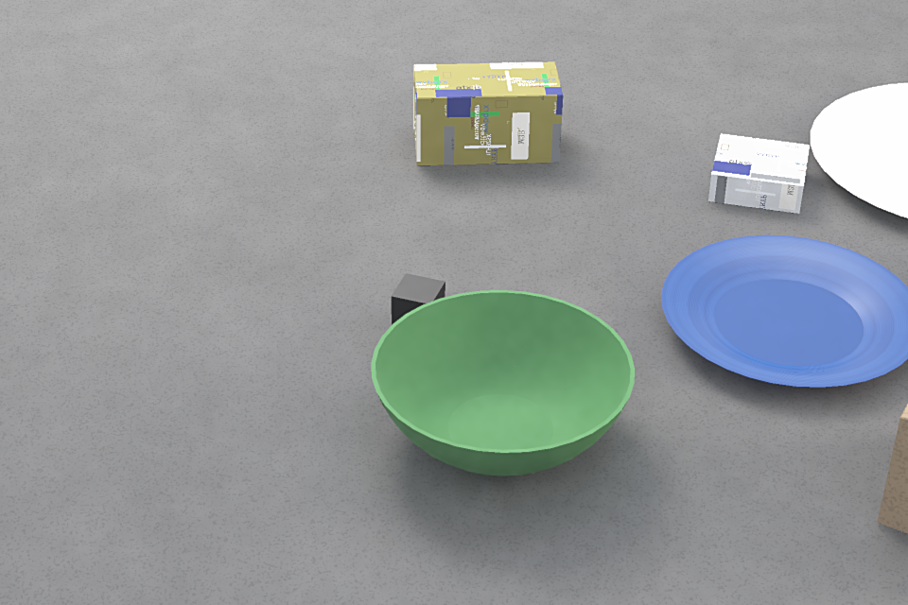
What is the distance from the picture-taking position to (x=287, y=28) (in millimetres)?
1691

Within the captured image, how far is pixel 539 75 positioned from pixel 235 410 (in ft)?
1.521

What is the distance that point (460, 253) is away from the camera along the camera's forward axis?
135.3cm

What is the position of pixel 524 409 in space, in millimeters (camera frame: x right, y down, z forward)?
(51, 78, 1182)

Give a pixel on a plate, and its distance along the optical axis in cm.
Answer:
(789, 310), 128.5 cm

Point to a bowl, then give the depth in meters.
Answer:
[502,380], 1.205 meters

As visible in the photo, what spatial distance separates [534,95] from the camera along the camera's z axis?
1433 millimetres

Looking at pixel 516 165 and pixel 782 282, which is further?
pixel 516 165

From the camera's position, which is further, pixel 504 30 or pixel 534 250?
pixel 504 30

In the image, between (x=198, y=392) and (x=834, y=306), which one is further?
(x=834, y=306)

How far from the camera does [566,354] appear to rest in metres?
1.196

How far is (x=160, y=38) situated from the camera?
1.671m

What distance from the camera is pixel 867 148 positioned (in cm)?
149.0

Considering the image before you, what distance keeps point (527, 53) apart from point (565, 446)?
26.71 inches

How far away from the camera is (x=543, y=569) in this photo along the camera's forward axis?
3.464ft

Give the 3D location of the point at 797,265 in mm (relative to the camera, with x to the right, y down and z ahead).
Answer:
(281, -31, 1327)

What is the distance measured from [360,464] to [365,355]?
12.5 centimetres

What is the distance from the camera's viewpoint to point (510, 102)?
143.5cm

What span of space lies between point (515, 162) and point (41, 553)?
23.56 inches
